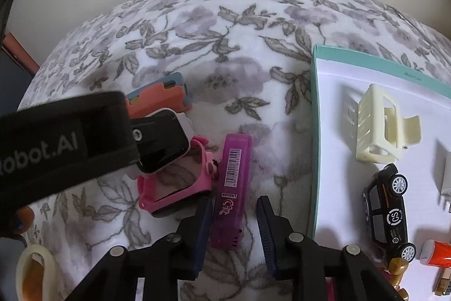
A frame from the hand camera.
In real life, the magenta rectangular plastic case is about 8.0 cm long.
Width-wise, the magenta rectangular plastic case comes in at 1.9 cm.
The magenta rectangular plastic case is at a depth of 11.4 cm.
